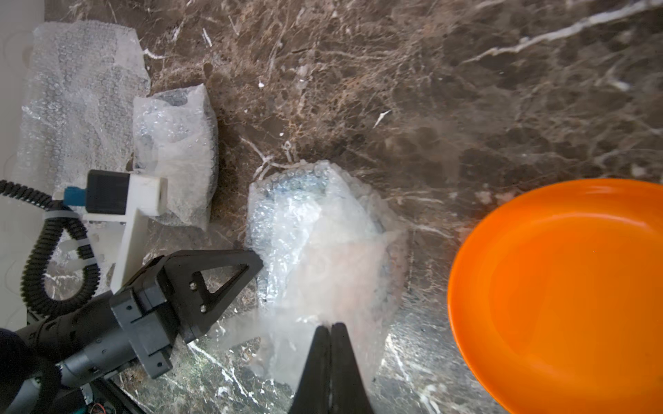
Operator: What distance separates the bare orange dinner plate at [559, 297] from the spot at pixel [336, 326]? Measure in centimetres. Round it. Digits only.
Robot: 16
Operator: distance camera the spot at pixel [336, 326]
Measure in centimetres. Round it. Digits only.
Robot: 9
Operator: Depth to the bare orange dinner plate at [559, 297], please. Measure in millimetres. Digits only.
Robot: 152
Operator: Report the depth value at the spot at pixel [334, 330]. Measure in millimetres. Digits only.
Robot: 89
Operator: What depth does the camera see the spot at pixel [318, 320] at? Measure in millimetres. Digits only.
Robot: 150
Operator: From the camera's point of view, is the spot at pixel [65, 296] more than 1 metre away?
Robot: no
